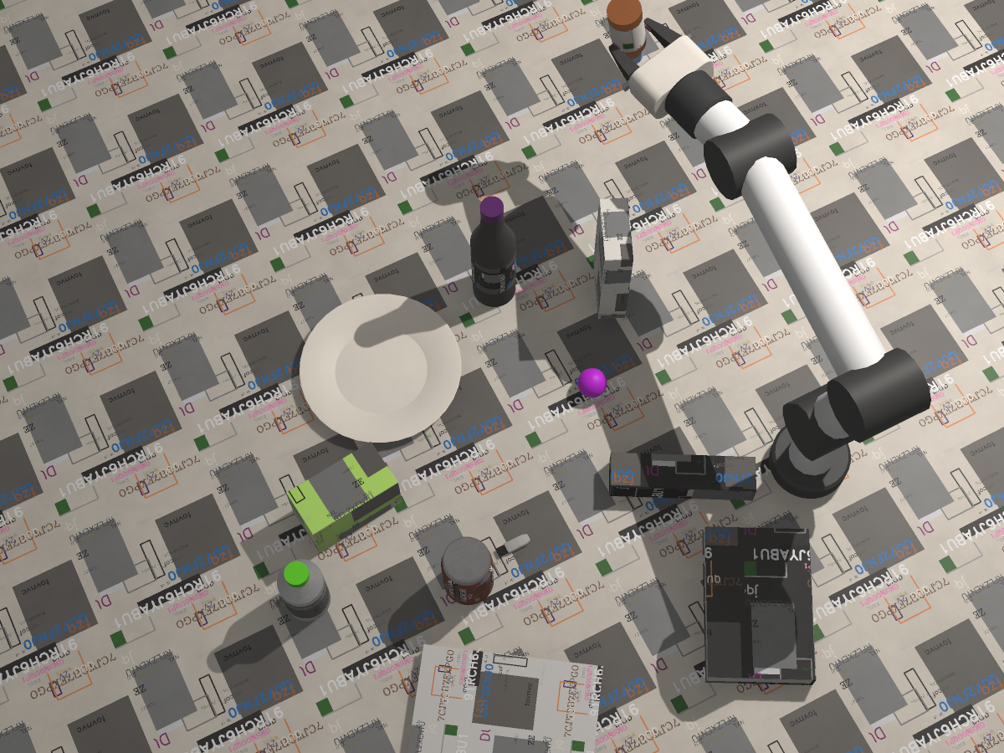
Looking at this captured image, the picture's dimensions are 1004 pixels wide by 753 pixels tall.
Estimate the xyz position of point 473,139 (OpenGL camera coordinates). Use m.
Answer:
(-0.042, 0.344, -2.343)

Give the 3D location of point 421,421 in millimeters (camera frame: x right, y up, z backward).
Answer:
(-108, -60, -2157)

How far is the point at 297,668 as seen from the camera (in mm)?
2042

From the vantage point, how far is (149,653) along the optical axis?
2.051 m

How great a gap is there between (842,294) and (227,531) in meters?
0.848

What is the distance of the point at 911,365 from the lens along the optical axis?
1.789 m

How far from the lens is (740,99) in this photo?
2365 millimetres

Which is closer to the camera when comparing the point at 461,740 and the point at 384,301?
the point at 461,740

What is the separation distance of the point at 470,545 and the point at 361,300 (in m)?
0.417

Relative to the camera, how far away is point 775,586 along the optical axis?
2.046m

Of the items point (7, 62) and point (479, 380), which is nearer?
point (479, 380)

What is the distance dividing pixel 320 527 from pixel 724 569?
515 mm

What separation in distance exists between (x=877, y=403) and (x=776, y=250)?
0.772 ft

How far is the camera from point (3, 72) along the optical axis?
2395 millimetres

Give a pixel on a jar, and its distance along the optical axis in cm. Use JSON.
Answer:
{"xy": [467, 571], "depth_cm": 198.5}

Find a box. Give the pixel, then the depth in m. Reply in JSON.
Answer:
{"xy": [345, 496], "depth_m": 2.048}

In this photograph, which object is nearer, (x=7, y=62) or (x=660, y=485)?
(x=660, y=485)

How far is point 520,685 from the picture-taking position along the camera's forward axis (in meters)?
2.013

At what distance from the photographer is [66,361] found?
2.211 m
